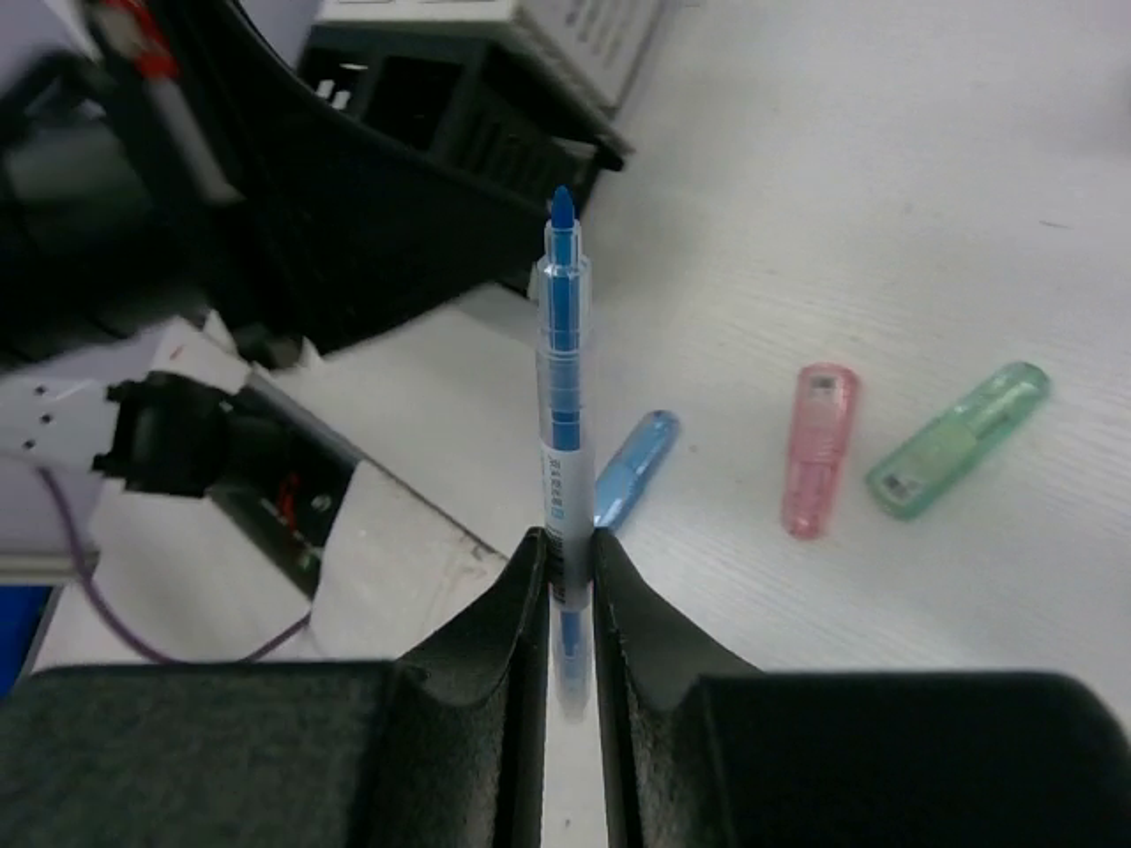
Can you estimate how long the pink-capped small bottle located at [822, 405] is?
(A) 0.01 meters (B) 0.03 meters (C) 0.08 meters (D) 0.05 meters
(C) 0.08 meters
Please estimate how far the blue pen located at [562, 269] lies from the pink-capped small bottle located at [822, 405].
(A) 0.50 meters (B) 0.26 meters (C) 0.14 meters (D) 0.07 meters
(B) 0.26 meters
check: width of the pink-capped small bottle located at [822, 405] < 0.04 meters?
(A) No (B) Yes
(B) Yes
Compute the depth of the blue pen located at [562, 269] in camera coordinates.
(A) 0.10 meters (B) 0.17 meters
(A) 0.10 meters
